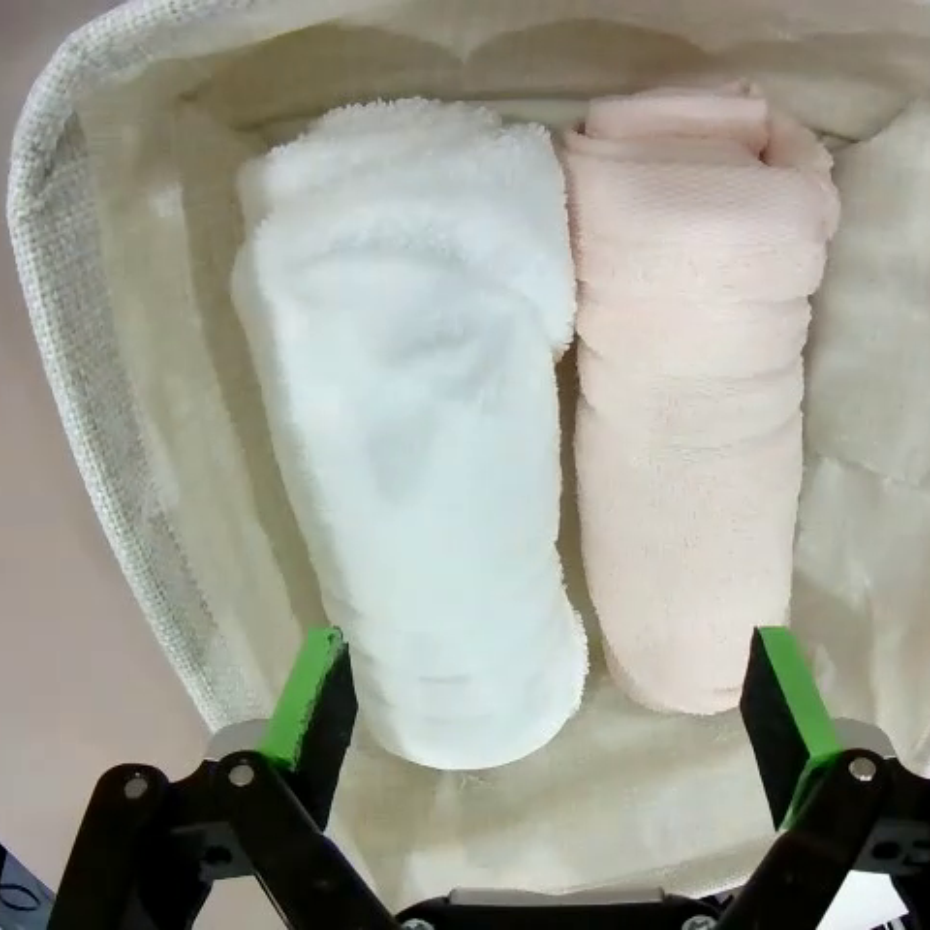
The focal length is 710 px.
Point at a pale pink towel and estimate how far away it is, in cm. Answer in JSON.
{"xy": [704, 208], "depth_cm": 15.0}
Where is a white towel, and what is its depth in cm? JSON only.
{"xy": [403, 276], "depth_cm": 13.6}
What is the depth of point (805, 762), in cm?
9.9
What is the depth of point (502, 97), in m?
0.181
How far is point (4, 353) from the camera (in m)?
0.190
